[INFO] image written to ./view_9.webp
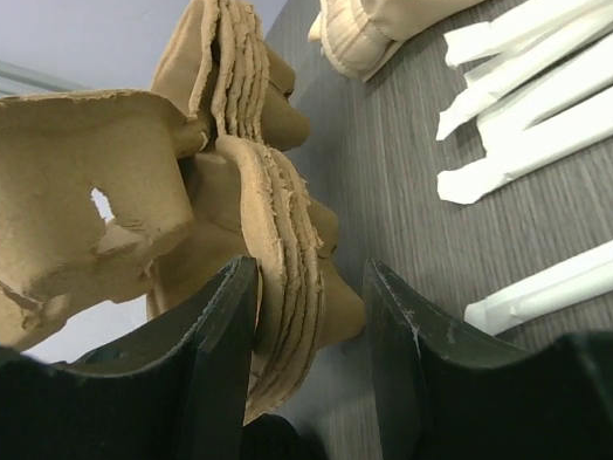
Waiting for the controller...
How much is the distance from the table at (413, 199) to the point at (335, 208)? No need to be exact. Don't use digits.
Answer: six centimetres
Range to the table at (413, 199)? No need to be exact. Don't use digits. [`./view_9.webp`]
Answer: eighteen centimetres
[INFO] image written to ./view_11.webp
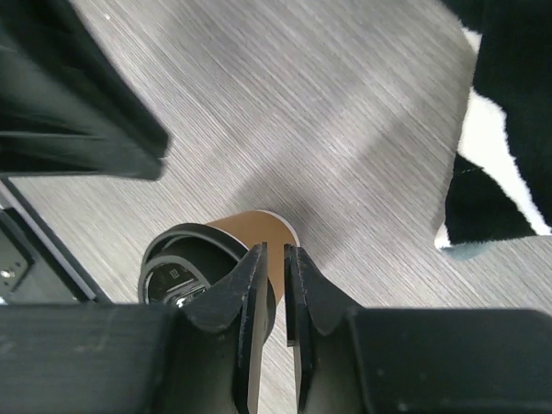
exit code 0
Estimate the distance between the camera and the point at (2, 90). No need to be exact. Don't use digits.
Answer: fifteen centimetres
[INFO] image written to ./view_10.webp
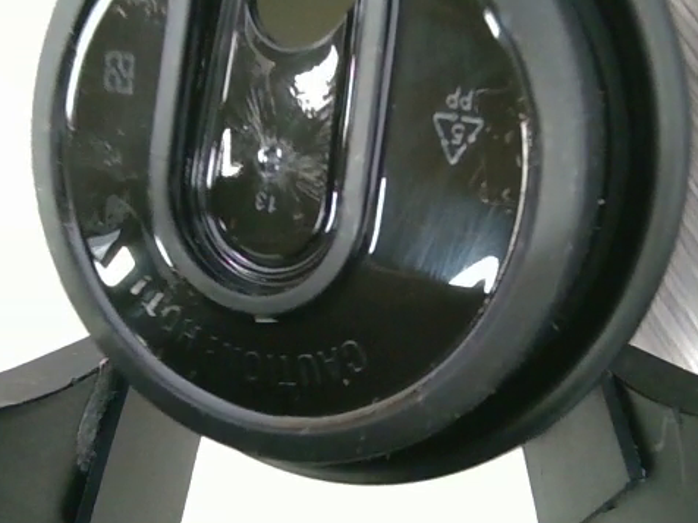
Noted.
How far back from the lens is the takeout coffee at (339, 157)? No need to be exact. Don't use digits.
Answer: seven centimetres
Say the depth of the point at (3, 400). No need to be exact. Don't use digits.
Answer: seven centimetres
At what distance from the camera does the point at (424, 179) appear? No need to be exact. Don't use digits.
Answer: six centimetres
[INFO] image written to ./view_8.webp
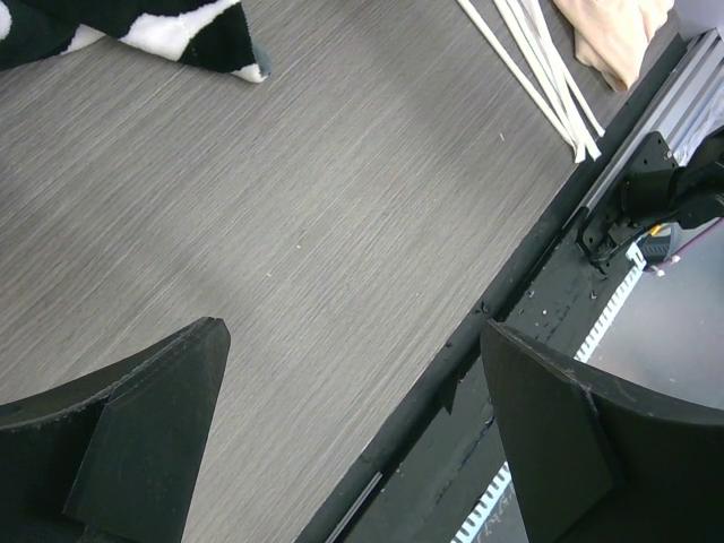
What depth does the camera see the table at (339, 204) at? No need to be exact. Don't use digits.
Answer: thirty-nine centimetres
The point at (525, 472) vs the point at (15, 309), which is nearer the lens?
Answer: the point at (525, 472)
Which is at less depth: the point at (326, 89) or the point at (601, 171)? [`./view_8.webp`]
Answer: the point at (326, 89)
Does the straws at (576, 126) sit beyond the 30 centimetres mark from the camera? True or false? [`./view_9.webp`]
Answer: false
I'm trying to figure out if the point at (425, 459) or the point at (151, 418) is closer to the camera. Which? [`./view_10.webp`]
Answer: the point at (425, 459)
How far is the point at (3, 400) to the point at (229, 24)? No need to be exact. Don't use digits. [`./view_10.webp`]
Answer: five centimetres
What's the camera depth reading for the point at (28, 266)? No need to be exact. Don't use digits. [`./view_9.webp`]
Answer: thirteen centimetres
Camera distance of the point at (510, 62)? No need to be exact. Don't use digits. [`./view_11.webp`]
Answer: sixteen centimetres
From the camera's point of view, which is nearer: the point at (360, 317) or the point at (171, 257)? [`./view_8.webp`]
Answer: the point at (171, 257)
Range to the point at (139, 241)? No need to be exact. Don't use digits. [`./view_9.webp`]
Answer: fourteen centimetres
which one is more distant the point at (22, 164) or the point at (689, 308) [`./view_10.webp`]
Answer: the point at (22, 164)
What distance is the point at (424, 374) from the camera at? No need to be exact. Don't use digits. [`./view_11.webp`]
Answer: three centimetres
